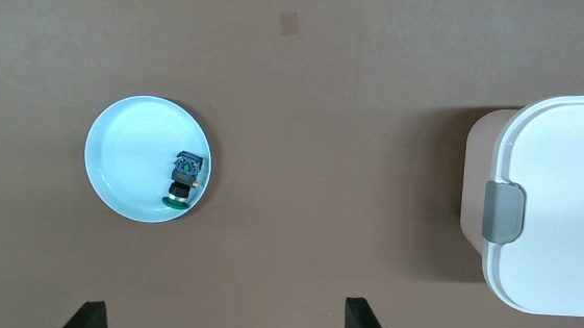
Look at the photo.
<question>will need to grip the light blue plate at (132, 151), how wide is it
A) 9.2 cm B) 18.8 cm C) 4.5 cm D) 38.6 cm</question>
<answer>B)</answer>
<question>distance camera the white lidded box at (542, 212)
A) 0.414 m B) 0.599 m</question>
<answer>A)</answer>
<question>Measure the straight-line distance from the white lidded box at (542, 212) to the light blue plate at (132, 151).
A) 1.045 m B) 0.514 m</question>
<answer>B)</answer>
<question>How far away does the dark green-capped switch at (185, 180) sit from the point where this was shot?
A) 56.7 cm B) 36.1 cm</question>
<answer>A)</answer>
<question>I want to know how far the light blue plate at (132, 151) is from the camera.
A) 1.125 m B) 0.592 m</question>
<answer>B)</answer>
